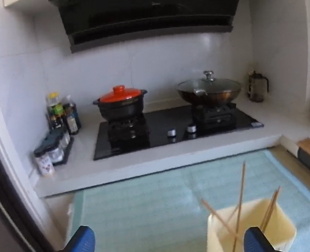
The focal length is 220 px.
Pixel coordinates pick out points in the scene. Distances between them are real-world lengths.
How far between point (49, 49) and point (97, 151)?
683 mm

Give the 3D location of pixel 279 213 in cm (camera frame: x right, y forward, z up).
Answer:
(25.9, 36.8, -17.1)

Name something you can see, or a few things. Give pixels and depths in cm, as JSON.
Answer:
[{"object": "red-lidded pot", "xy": [121, 102], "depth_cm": 90.2}, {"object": "stove counter", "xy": [170, 149], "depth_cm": 81.2}, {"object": "teal mat", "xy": [156, 241], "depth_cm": 49.7}, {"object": "wok", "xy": [208, 89], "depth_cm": 91.9}]

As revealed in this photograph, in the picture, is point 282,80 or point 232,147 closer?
point 232,147

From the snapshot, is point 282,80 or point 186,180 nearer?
point 186,180

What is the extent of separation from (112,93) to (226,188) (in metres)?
0.633

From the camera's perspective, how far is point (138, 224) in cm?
55.9

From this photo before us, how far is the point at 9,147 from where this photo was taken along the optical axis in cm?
60.9

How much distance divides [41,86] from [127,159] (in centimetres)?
64.9

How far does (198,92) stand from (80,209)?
2.147 ft

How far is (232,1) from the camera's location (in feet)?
3.150

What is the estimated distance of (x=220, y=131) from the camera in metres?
0.899

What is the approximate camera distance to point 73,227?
57.3cm

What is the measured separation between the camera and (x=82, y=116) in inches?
48.49

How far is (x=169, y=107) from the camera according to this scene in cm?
127.4

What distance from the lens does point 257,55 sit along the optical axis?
3.977ft

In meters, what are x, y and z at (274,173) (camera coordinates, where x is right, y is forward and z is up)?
(0.422, 0.673, -0.152)

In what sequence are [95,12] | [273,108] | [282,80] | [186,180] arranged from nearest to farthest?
[186,180] → [95,12] → [282,80] → [273,108]
